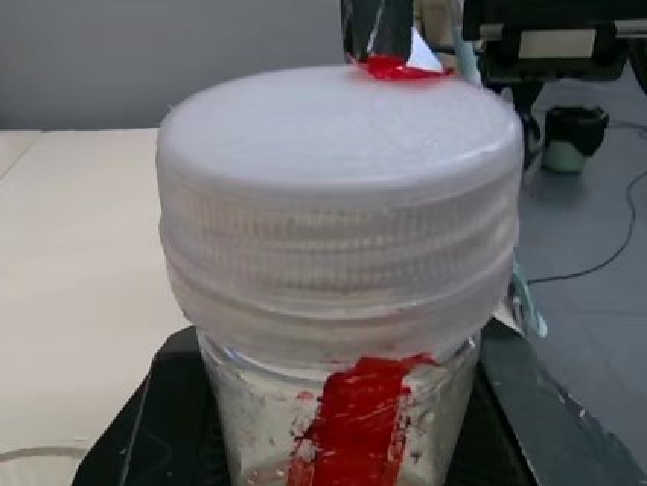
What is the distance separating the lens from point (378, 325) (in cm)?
5.5

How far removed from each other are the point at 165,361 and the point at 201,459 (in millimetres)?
15

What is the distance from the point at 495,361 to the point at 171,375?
0.123 ft

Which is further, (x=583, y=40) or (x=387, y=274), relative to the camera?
(x=583, y=40)

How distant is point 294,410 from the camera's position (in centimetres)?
6.1

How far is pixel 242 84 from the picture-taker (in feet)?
0.223

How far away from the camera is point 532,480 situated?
5.7cm

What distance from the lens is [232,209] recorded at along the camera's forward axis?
52 mm

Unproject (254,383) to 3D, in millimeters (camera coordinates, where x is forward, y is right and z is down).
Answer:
(61, -7, 14)

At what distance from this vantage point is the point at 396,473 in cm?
6.6

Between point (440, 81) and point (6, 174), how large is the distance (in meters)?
0.550

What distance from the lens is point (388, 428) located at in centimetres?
6.2

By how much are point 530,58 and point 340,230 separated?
149 millimetres

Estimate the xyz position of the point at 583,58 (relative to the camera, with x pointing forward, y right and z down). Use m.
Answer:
(0.174, 0.071, -0.051)

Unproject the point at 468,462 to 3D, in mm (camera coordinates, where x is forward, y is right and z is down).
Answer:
(70, 17, 25)

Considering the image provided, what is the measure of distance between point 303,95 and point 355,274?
0.075 ft

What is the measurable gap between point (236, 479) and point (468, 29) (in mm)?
152

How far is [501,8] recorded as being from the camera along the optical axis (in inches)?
6.89

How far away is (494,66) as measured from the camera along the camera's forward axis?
183 millimetres

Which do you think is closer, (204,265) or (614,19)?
(204,265)
